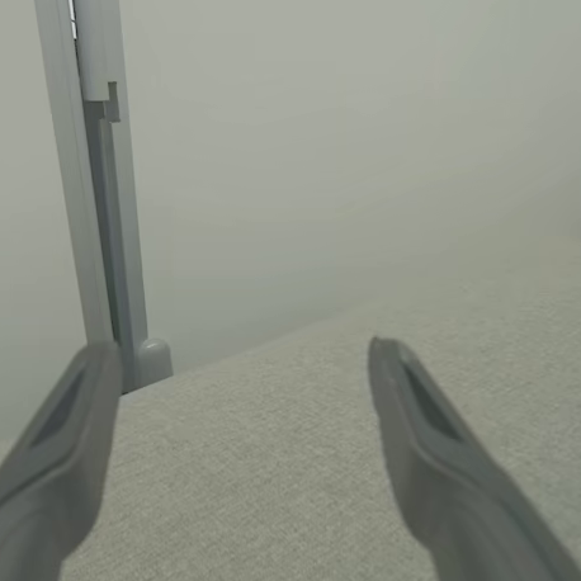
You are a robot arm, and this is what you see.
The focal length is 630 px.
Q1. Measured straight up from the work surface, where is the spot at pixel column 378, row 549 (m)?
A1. 0.000 m

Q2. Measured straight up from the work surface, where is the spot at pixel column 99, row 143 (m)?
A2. 0.093 m

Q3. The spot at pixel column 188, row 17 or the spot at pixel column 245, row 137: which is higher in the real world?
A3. The spot at pixel column 188, row 17

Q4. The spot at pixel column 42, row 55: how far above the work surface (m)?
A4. 0.171 m

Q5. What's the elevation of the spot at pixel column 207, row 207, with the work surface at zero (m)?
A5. 0.017 m

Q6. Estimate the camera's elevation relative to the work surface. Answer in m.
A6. 0.164 m

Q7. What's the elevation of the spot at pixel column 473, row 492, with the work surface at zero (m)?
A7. 0.114 m

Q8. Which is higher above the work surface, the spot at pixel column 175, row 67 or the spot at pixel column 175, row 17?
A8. The spot at pixel column 175, row 17

